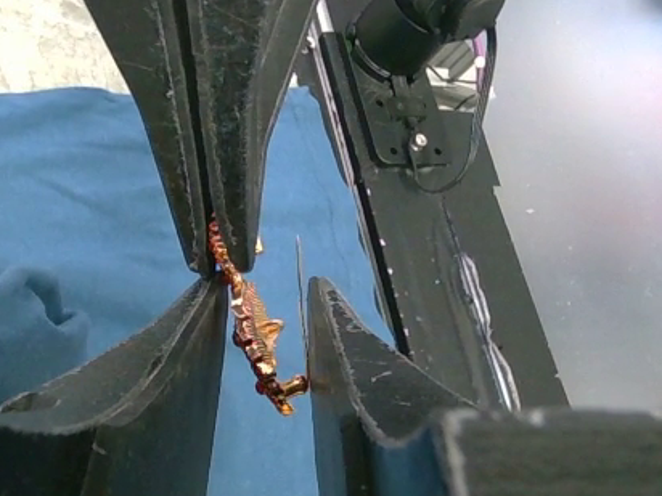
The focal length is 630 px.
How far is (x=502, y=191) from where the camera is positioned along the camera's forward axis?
0.496 m

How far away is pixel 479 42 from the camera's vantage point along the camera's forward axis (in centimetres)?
53.4

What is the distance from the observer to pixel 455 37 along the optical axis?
41.6 cm

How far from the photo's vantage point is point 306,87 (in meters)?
0.442

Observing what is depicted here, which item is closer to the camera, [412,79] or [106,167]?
[106,167]

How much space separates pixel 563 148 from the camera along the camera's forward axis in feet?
1.806

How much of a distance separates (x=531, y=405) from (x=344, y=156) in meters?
0.210

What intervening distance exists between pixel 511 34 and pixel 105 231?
422 millimetres

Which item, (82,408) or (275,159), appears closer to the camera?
(82,408)

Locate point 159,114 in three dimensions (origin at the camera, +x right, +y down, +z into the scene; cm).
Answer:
(-3.1, -2.4, 11.1)

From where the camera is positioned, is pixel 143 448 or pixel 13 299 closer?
pixel 143 448

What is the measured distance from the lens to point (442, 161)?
0.471 meters

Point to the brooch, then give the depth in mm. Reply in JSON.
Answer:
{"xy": [253, 328], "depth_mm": 126}

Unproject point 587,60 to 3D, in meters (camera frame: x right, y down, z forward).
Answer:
(0.250, -0.184, 0.620)

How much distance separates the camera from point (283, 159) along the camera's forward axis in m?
0.413

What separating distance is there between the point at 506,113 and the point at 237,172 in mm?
458

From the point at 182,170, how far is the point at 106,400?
54 millimetres

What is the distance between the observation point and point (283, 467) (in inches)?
13.48
